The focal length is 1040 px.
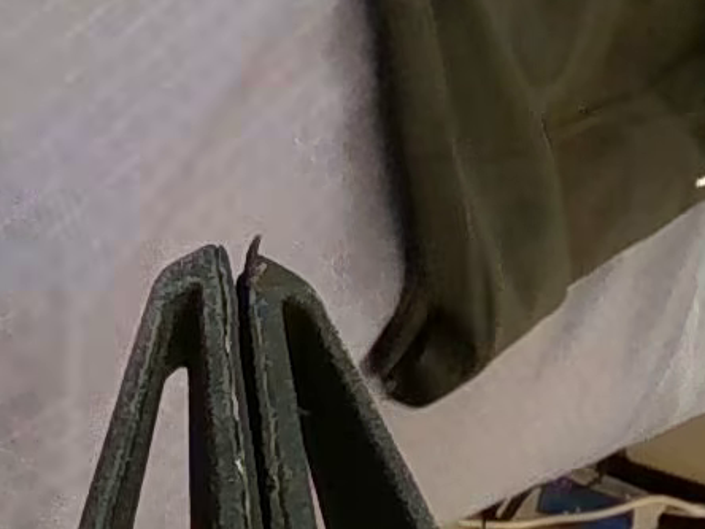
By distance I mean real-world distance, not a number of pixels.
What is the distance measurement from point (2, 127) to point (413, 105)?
5.09 inches

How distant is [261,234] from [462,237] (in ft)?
0.22

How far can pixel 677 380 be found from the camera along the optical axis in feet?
1.72

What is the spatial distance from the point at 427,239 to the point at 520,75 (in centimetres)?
5.5

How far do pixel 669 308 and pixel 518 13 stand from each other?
0.683 feet

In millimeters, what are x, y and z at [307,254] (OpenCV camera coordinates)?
(-14, -3, 290)

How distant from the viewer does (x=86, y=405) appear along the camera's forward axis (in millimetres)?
233

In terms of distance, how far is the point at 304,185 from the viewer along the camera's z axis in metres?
0.28

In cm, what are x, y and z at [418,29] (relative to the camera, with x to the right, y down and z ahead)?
(1.6, -6.3, 29.1)

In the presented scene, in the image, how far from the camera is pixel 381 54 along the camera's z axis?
29.7cm

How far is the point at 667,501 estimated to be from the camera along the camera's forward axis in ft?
4.61

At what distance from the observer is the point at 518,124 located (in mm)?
320

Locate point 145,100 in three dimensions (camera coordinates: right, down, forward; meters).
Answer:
(-0.048, -0.038, 0.234)

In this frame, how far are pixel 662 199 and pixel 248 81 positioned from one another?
0.680 ft

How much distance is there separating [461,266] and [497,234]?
1.8cm

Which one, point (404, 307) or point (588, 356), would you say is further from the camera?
point (588, 356)

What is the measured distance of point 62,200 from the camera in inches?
8.62

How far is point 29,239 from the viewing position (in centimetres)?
21.3

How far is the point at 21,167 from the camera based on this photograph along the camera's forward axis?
0.21 metres

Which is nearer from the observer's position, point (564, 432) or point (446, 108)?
point (446, 108)
